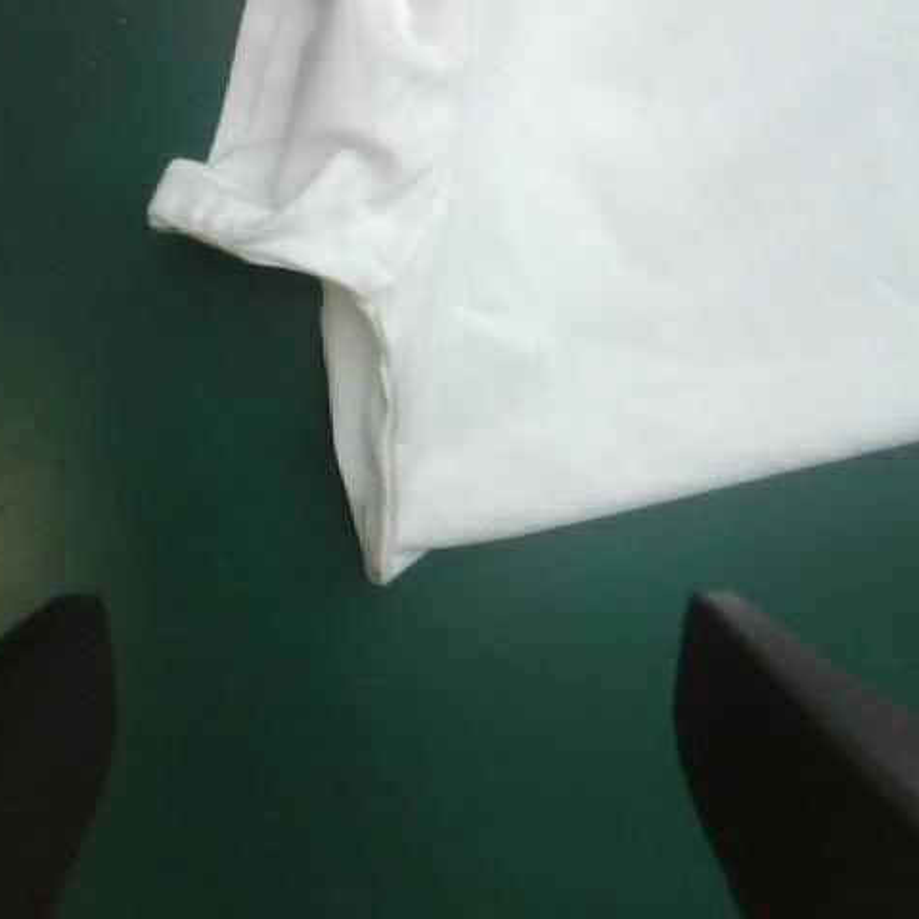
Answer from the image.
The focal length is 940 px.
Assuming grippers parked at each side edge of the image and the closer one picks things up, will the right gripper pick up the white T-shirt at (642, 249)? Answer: yes
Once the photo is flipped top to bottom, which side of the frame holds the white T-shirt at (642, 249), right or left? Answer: right
